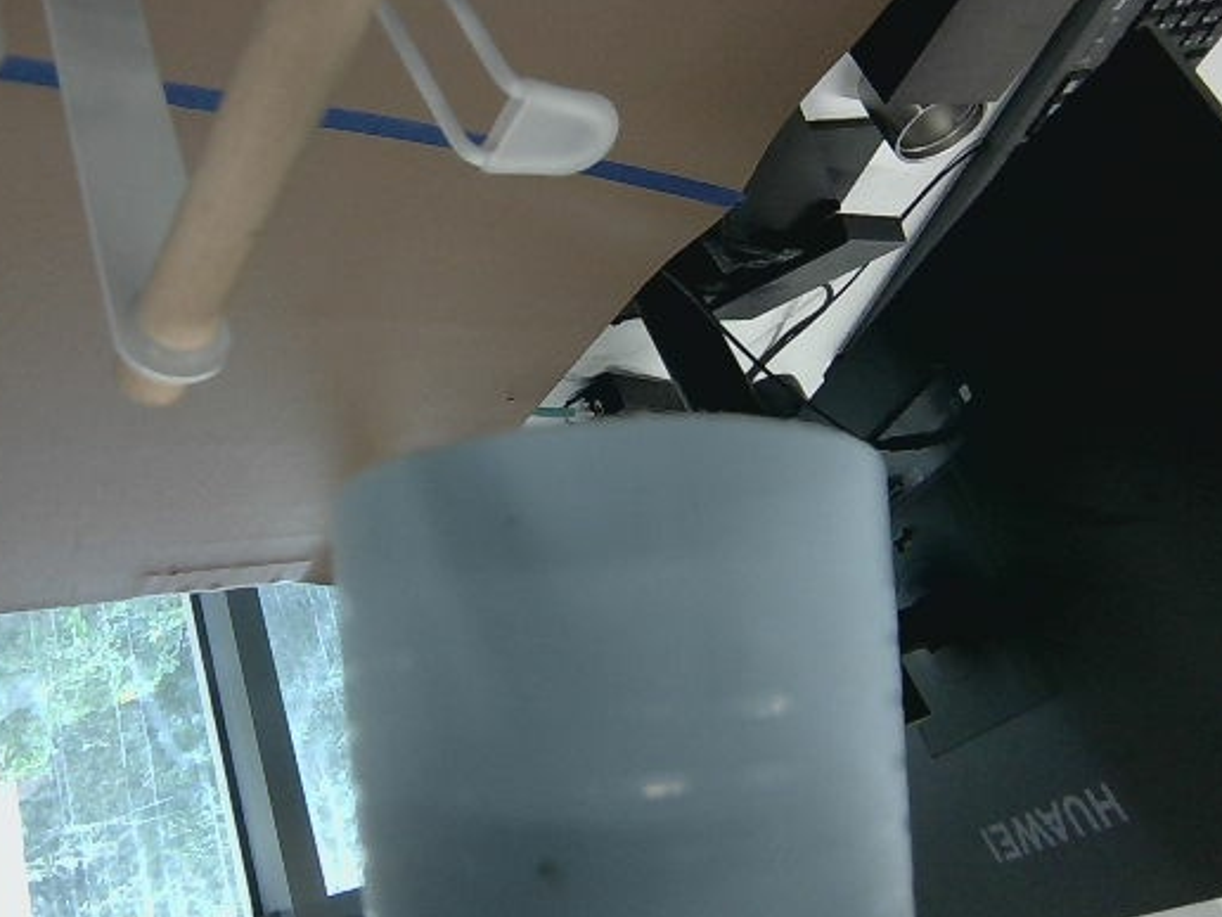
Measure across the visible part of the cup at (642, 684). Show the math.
Real size ≈ 6.0 cm
Edge pixels: (349, 702), (897, 670)
Size in pixels = √((897 − 349)² + (702 − 670)²) = 549 px
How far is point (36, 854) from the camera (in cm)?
180.8
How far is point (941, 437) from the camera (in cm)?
58.3
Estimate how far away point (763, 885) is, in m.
0.101
